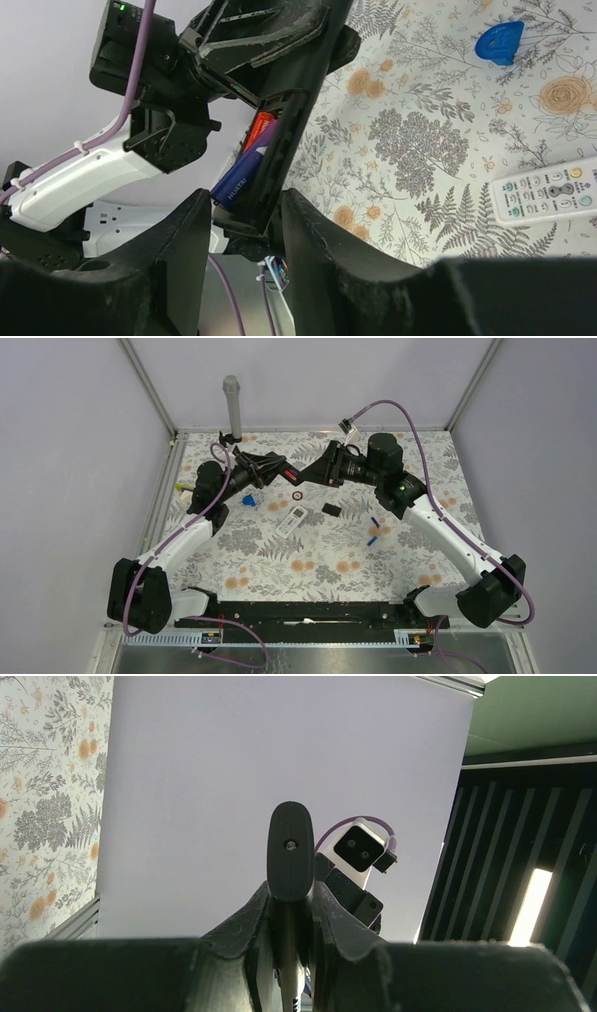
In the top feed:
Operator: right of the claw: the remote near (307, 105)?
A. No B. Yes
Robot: B
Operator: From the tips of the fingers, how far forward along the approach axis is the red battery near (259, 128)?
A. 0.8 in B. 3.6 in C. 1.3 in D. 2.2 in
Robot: C
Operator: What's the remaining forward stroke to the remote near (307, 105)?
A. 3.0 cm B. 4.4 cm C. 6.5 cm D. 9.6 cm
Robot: A
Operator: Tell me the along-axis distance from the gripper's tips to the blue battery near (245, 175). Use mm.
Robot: 7 mm.
